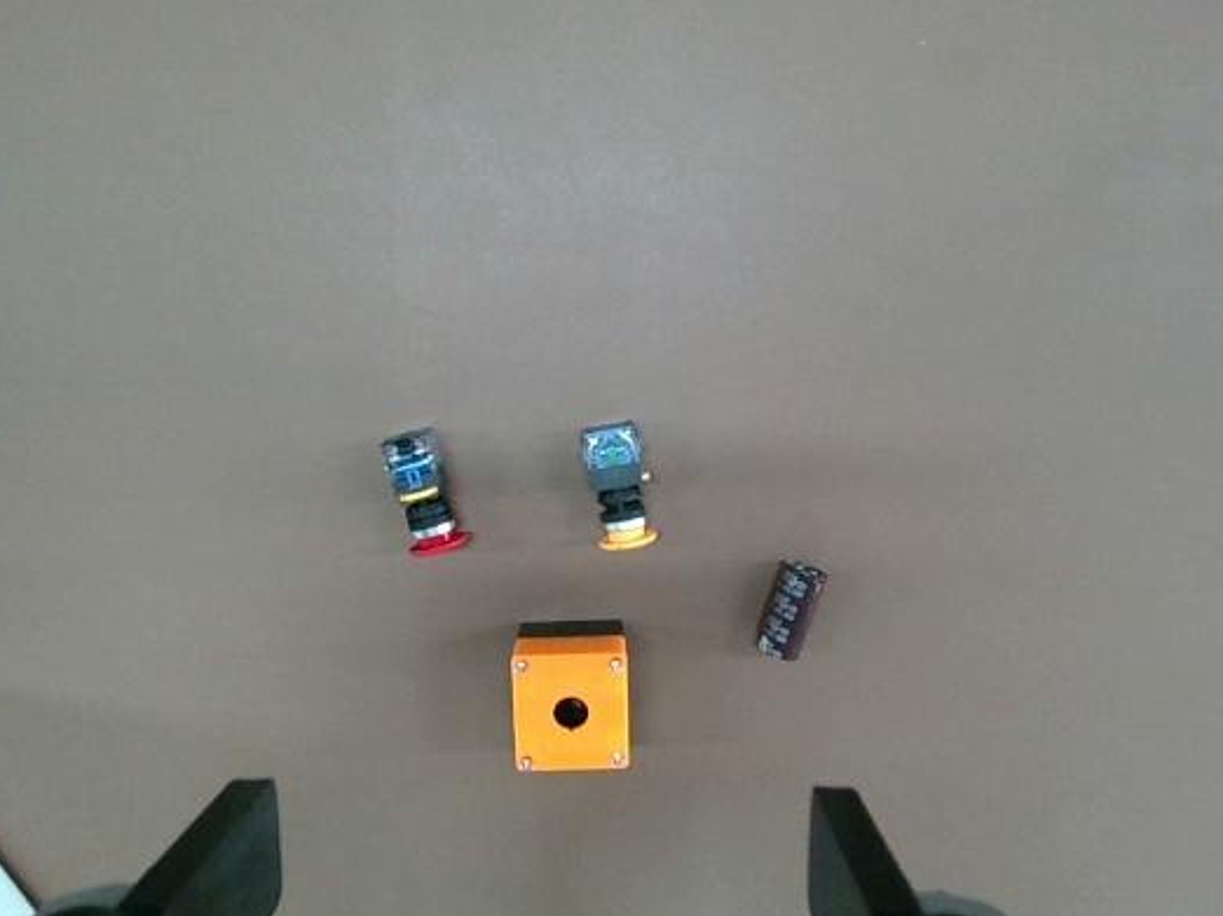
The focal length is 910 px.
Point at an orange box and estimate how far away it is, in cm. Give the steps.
Location: (568, 664)
Endpoints: (570, 621), (570, 769)
Size in the image = 769 - 621 = 148 px
True size ~ 9.5 cm
Distance = focal length * true size / size in the image = 910 * 9.5 / 148 = 58.4 cm
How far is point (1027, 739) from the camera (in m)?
0.642
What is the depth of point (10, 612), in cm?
60.8
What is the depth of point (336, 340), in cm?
57.8
